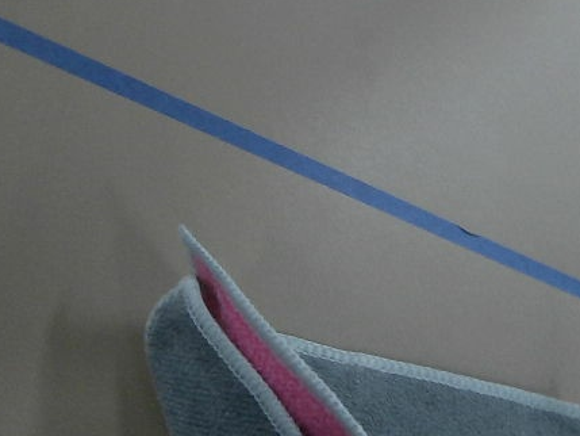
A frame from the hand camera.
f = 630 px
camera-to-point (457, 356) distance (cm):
28.8
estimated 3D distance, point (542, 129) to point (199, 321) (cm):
24.0
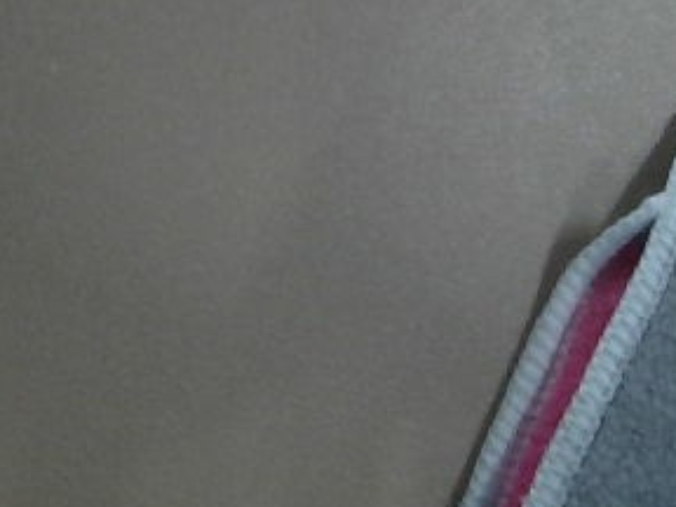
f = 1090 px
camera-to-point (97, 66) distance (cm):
15.2
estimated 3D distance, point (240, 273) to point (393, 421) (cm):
3.2
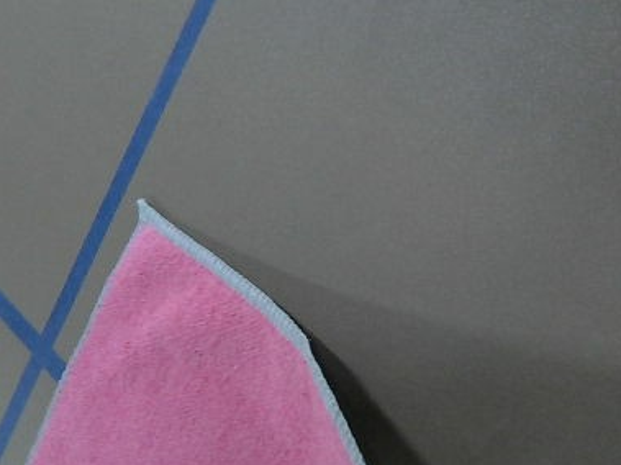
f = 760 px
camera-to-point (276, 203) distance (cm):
27.9
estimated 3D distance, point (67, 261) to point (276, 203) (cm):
11.7
